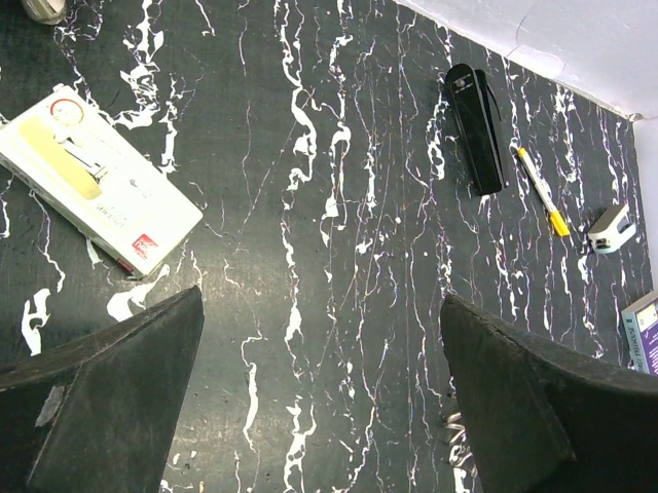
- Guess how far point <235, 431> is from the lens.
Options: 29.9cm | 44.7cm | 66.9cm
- 29.9cm
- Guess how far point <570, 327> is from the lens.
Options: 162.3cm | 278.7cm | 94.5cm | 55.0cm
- 55.0cm
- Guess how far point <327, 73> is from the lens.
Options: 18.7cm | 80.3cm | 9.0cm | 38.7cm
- 38.7cm
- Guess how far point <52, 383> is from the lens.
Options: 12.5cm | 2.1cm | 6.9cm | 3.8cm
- 6.9cm
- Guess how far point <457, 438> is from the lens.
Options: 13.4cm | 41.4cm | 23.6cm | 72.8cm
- 41.4cm
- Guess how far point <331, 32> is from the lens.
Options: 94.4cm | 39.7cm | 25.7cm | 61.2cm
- 39.7cm
